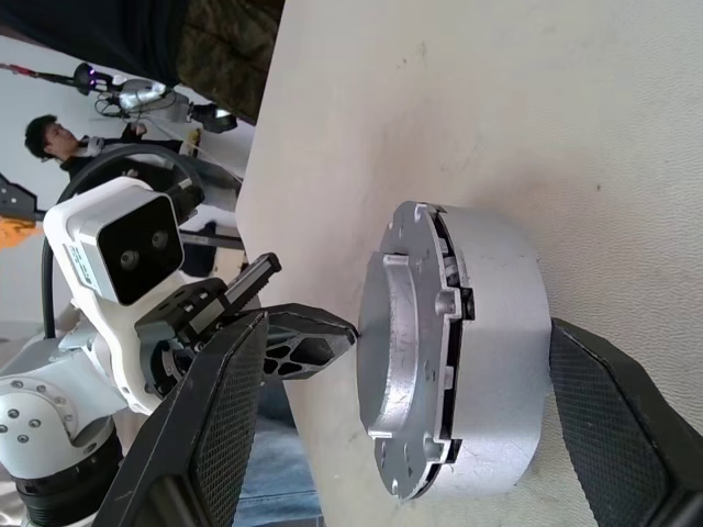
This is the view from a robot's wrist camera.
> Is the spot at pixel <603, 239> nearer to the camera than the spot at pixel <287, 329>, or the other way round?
the spot at pixel <603, 239>
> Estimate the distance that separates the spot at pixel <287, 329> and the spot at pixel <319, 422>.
about 5 inches
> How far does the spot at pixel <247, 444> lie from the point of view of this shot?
about 3 inches
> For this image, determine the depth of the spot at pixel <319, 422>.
about 11 inches
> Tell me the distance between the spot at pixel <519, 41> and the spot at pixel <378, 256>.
about 4 inches
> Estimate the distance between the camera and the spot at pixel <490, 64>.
about 7 inches
